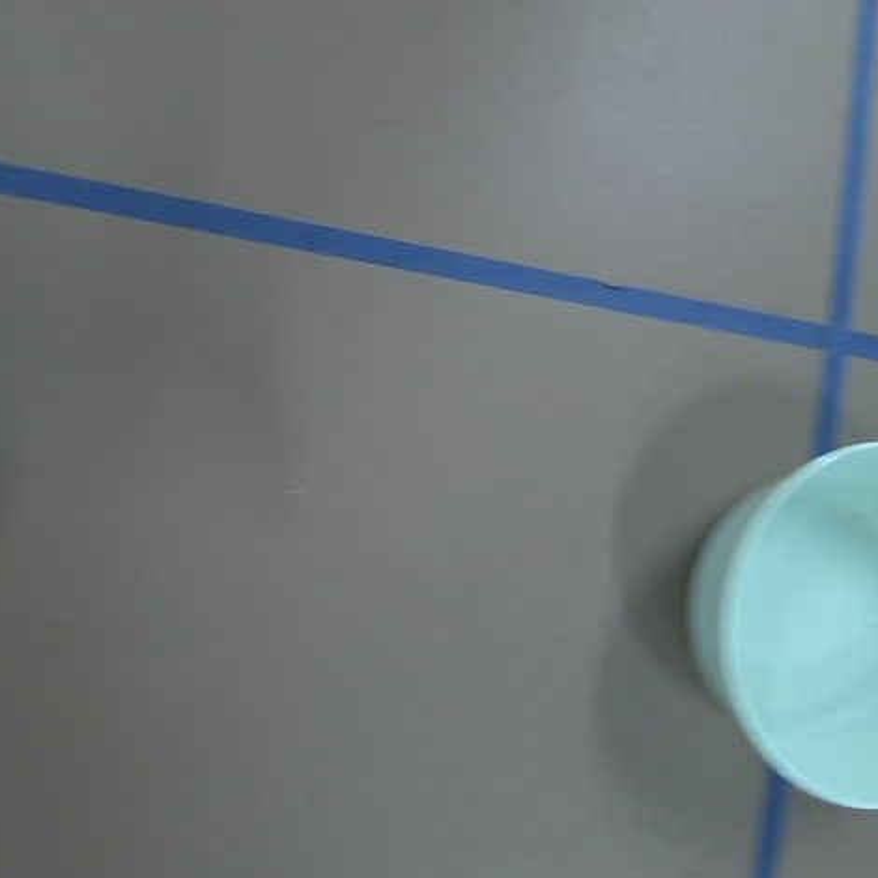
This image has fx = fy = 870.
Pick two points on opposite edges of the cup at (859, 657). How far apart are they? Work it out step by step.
Physical span ~ 12.1 cm
Endpoints: (859, 445), (859, 807)
Apparent span = 807 - 445 = 362 px
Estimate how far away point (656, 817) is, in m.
0.313
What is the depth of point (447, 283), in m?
0.312
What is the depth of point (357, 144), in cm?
30.9
